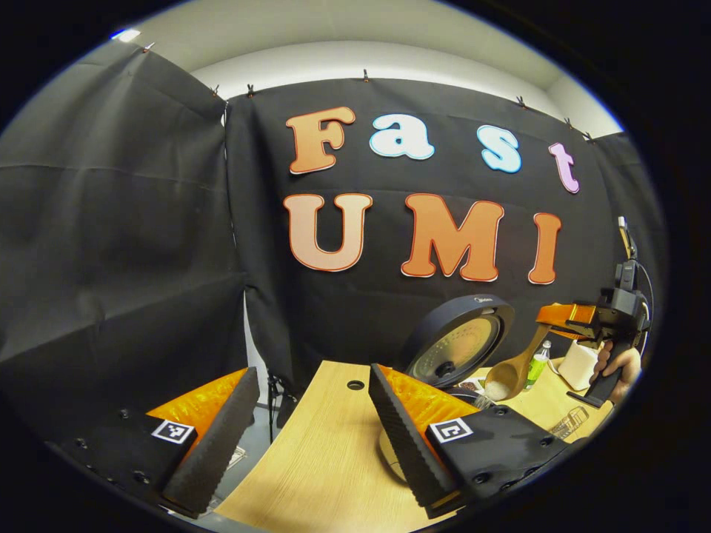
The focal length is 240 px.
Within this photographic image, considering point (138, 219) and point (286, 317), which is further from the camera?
point (286, 317)

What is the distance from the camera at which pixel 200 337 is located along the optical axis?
25.05 inches

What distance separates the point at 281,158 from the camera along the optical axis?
32.53 inches

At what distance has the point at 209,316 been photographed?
0.688 m

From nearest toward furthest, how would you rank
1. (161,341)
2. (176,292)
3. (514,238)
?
(161,341)
(176,292)
(514,238)

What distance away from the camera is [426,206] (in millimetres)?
772

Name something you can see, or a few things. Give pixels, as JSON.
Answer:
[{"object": "wooden table", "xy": [324, 459]}, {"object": "spoon", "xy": [513, 369]}]

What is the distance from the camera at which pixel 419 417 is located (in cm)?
8.6

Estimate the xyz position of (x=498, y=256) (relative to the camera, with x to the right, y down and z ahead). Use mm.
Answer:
(533, -43, 764)

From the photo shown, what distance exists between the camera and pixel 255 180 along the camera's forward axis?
869mm

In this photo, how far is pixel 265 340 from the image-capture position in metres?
1.005

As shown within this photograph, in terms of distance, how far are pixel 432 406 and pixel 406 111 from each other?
101.3cm

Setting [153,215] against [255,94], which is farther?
[255,94]

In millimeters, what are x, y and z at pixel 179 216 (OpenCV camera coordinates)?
(-538, -184, 572)

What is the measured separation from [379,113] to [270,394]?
1638mm

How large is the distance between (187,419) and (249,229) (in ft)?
3.082

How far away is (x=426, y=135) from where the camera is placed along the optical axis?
0.740m

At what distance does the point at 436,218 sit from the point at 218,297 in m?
0.836
